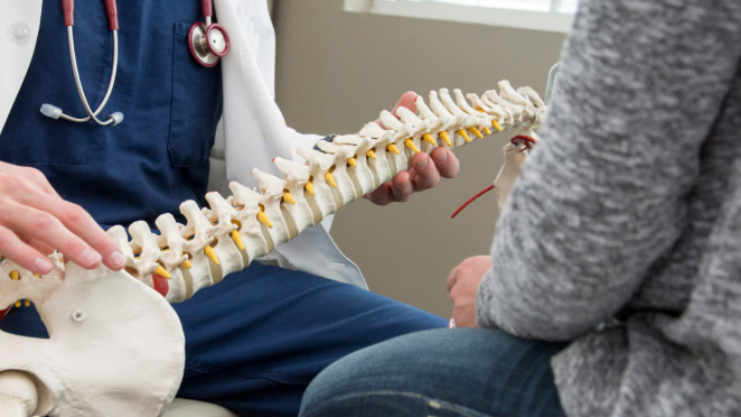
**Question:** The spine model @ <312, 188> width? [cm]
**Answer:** 8.6

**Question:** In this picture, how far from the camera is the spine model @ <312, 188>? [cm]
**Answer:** 85.6

